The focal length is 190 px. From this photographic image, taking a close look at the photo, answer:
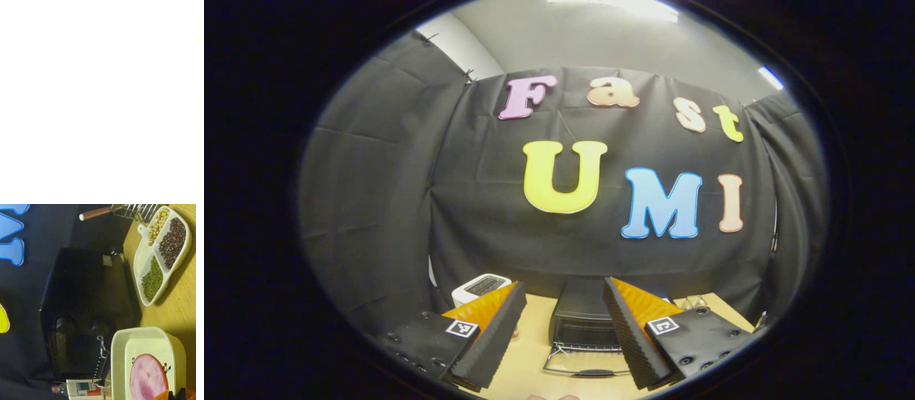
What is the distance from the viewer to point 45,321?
1.070 ft

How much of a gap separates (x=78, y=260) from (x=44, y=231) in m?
0.21

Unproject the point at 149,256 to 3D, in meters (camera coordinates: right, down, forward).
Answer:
(0.081, -0.087, 0.292)

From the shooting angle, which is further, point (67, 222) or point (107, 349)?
point (67, 222)

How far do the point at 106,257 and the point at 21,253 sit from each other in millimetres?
323

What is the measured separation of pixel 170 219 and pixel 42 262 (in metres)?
0.48

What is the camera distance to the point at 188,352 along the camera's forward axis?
0.605 ft

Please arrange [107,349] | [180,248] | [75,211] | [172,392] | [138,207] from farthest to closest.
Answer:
[75,211] → [107,349] → [138,207] → [180,248] → [172,392]

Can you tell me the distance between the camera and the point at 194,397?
0.10 meters

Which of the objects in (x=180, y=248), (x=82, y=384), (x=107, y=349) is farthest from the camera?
(x=82, y=384)

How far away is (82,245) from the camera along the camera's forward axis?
22.42 inches

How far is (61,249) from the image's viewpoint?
471 mm

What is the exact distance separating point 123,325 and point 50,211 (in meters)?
0.43

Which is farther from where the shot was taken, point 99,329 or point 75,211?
point 75,211

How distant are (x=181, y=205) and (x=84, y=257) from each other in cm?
26.5

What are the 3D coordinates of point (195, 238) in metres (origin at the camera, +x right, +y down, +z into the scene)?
(0.112, -0.093, 0.195)

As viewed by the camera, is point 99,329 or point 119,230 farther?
point 119,230

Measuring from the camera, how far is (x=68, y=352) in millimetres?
452

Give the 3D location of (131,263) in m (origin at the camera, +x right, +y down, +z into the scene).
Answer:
(0.078, -0.109, 0.454)

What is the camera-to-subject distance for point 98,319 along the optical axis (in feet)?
1.10

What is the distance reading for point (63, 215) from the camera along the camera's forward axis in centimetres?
49.7

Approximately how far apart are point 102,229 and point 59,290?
0.960 feet

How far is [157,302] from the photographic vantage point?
0.28 m
